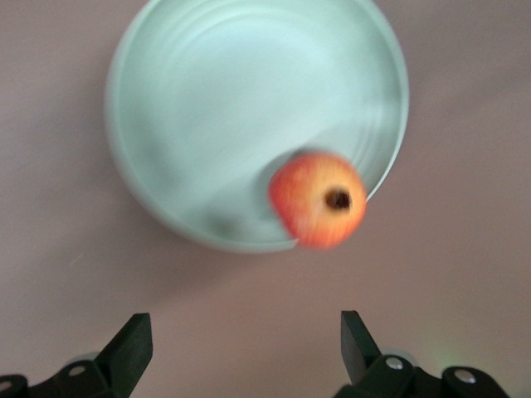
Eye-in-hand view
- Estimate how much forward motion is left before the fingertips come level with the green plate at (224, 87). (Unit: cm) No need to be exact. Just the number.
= 10
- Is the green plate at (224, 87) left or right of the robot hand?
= left
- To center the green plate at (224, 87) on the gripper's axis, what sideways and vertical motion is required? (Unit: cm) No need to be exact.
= left 2, up 14
